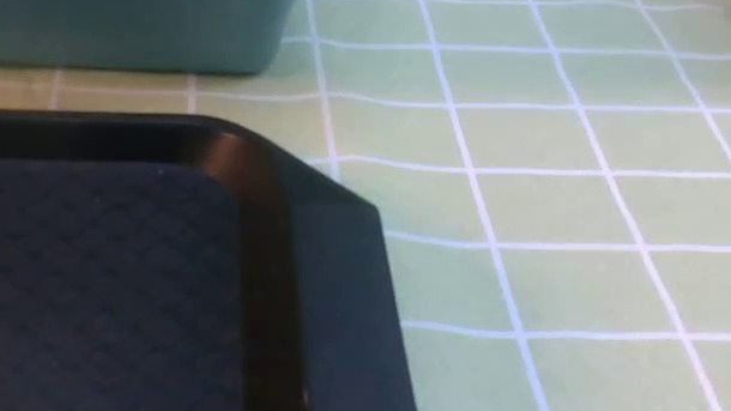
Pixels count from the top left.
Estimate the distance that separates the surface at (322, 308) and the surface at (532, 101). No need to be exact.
I'd say 0.17 metres.

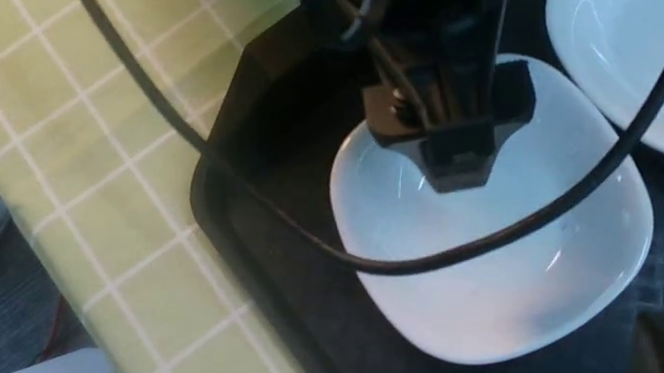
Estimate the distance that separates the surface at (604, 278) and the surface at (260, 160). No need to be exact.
I'd say 0.16 metres.

